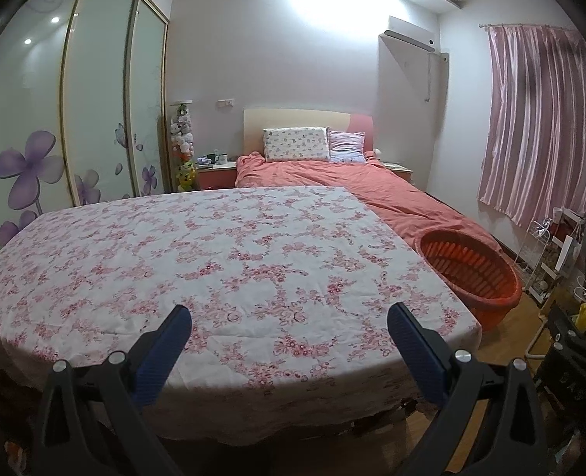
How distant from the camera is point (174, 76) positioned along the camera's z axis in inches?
70.91

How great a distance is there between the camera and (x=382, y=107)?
92.75 inches

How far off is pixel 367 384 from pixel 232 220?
0.368 metres

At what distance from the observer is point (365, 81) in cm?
218.3

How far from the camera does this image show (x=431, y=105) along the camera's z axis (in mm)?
2402

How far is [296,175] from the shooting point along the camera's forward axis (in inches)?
68.99

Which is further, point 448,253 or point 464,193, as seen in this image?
point 464,193

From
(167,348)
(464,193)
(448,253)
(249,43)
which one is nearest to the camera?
(167,348)

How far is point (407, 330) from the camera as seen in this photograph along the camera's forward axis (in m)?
0.089

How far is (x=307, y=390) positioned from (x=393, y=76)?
311.2 cm

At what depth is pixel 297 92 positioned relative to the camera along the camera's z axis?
7.068 feet

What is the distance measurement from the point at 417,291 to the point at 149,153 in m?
2.207

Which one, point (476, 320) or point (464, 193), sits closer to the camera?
point (476, 320)

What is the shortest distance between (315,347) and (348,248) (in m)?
0.201

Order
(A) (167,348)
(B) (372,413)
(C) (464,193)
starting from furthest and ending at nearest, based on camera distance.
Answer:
(C) (464,193), (B) (372,413), (A) (167,348)

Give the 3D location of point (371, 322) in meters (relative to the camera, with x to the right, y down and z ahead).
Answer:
(0.086, 0.092, 0.238)

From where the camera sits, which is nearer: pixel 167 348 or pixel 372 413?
pixel 167 348

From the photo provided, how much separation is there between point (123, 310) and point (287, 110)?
2.399 meters

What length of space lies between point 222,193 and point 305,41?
2.352 meters

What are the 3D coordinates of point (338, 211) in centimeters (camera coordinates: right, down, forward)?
(9.8, -5.7, 50.9)

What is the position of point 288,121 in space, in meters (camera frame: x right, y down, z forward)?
(-0.039, -1.187, 2.217)

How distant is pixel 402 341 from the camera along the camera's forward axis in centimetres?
9.2

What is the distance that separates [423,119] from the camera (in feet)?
8.175
